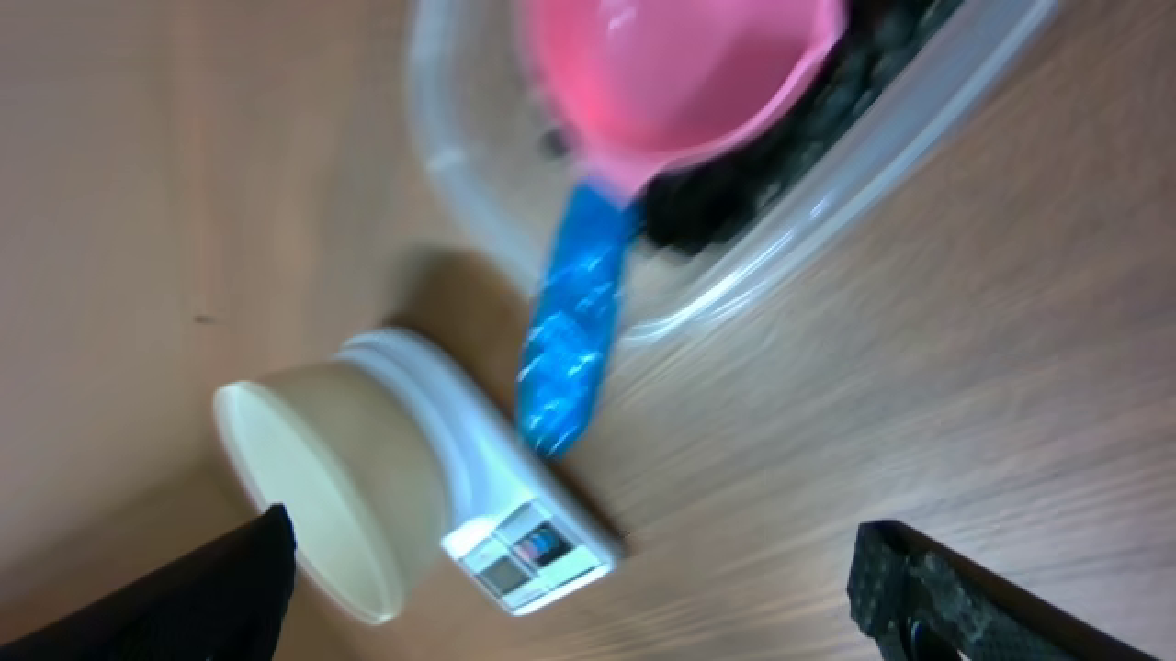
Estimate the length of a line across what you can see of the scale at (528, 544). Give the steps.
Real size ≈ 21.2 cm
Edges: (348, 344), (572, 592)
Size in pixels = √((572 - 348)² + (592 - 344)²) = 334 px
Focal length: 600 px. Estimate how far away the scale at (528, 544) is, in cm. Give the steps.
Distance = focal length × real size / size in pixels = 600 × 21.2 / 334 = 38.1 cm
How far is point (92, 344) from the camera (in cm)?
60.4
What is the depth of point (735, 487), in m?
0.271
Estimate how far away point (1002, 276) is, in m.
0.170
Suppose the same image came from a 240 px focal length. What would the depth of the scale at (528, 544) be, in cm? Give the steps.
Distance = focal length × real size / size in pixels = 240 × 21.2 / 334 = 15.2 cm
